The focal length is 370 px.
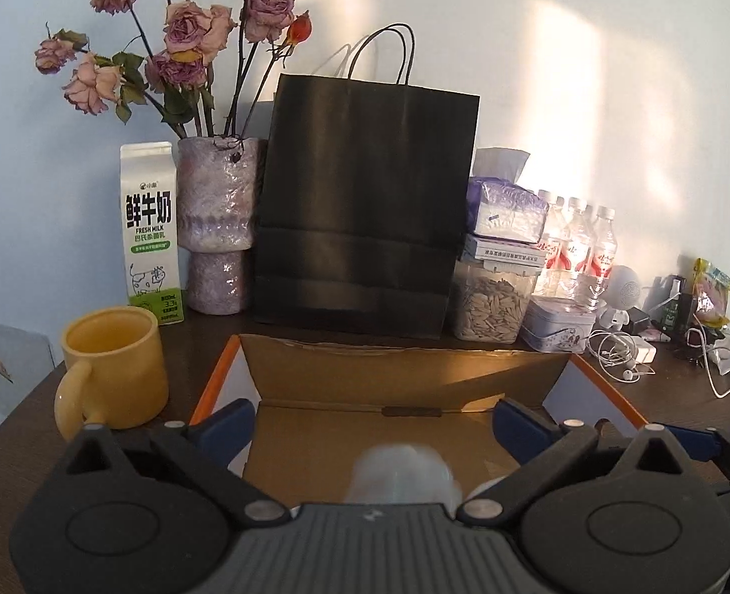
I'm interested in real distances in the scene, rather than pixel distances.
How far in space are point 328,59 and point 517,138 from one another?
1.046 feet

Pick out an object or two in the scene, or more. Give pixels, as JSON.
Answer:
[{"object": "blurred clear plastic bag", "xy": [402, 476]}]

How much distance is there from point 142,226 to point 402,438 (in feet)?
1.22

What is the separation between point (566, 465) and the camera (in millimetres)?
69

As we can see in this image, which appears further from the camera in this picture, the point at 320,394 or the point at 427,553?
the point at 320,394

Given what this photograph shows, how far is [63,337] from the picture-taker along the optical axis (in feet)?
0.79

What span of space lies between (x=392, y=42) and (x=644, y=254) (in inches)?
24.18

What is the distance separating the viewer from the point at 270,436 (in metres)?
0.29

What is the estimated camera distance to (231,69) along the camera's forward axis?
0.46m

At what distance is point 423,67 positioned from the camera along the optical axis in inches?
19.10

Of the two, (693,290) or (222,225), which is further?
(693,290)

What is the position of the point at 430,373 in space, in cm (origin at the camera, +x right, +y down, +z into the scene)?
(5.9, 6.9, 32.8)

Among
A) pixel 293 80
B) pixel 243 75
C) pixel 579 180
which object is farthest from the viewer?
pixel 579 180

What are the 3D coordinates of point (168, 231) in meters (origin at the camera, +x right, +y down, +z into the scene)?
(-0.242, -0.082, 0.410)

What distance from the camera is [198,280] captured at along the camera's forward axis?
47.8cm

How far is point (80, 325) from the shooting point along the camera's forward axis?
270 mm

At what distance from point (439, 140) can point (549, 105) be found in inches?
10.28
